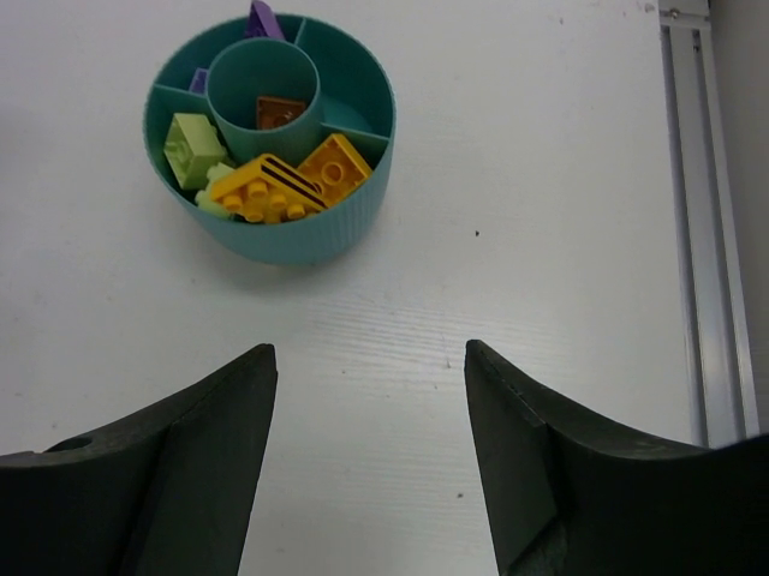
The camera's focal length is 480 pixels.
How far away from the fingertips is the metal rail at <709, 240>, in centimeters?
37.6 centimeters
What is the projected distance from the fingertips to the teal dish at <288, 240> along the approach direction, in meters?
0.126 meters
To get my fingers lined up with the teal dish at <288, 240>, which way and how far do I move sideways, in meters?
Left: 0.053 meters
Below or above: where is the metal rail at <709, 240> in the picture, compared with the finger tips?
Above
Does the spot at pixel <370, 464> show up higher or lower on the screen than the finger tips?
Lower
